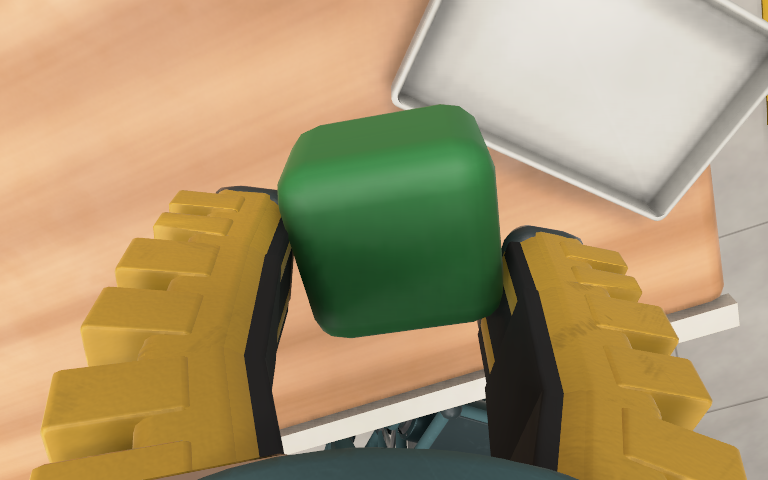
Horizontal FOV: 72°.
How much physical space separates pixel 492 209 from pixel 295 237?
0.039 m

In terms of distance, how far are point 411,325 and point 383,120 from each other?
4.5 cm

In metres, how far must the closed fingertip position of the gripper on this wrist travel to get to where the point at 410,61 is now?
0.152

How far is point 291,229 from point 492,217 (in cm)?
4.0

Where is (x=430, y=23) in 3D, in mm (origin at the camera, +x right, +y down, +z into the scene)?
(20, -94, 230)

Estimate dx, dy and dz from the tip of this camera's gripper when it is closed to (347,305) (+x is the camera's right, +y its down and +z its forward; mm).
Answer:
(-10, 2, -7)

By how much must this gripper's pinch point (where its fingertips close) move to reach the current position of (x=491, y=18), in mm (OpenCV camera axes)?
(48, -114, 127)

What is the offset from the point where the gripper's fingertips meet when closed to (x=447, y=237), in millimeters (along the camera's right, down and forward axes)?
(10, -12, -15)

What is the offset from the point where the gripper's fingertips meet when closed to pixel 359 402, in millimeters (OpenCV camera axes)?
(-20, 106, 266)

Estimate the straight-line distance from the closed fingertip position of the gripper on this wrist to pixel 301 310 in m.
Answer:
0.230

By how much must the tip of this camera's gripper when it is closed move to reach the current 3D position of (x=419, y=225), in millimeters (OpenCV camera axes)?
(5, -14, -17)

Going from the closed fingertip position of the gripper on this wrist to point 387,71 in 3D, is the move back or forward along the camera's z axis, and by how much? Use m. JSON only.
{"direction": "forward", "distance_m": 0.142}

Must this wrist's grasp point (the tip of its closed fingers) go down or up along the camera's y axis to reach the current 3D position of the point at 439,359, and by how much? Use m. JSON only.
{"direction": "down", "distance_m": 0.070}

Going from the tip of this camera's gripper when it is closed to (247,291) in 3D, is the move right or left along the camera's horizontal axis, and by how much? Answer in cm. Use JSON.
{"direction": "left", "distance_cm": 2.4}

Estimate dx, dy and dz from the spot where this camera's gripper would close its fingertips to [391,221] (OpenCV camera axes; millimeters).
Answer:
(0, -15, -17)

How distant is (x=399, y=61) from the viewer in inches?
10.13

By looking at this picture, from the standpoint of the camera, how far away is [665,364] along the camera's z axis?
8.4cm

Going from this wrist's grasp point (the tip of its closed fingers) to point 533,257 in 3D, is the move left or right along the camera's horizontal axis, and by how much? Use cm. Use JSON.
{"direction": "right", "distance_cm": 2.9}

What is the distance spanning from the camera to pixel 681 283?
1.073 feet

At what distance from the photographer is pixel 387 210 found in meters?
0.099
